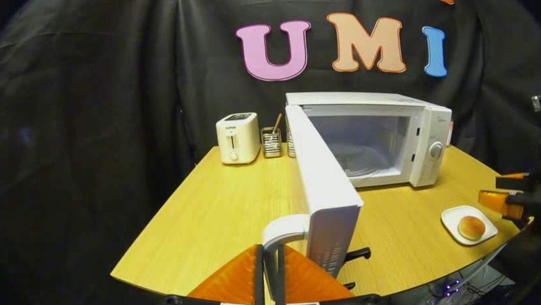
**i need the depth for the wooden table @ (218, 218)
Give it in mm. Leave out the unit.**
431

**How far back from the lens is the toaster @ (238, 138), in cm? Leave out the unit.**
66.6

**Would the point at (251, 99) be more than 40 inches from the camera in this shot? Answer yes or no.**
no

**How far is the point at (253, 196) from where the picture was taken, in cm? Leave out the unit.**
50.9

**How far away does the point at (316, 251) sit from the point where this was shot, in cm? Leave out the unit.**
11.6

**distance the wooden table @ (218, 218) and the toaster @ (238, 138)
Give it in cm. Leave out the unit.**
31.9

